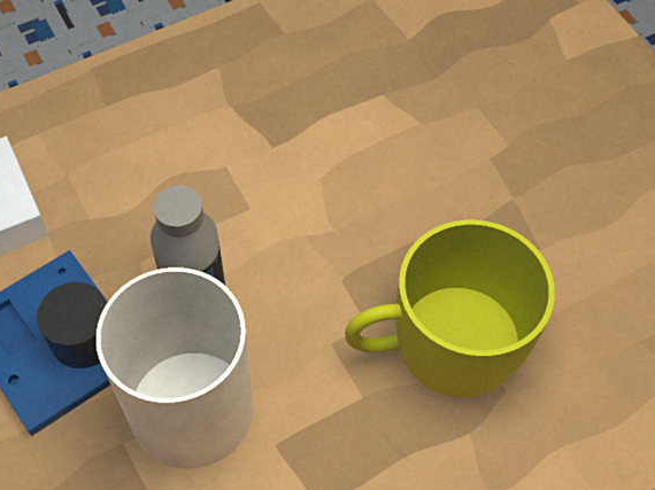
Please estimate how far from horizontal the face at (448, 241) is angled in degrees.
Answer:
89°.
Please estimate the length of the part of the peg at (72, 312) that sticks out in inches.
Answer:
1.5 inches.
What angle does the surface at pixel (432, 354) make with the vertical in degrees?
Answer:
1°.
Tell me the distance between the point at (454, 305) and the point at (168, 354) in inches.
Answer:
8.0 inches.
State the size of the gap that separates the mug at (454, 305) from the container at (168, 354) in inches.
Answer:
2.6 inches.
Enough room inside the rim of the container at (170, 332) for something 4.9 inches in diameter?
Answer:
No.
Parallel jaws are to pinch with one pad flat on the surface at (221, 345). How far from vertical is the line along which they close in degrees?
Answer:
90°.
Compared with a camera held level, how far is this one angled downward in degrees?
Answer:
60°.
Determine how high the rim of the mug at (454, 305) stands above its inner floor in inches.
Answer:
3.1 inches.
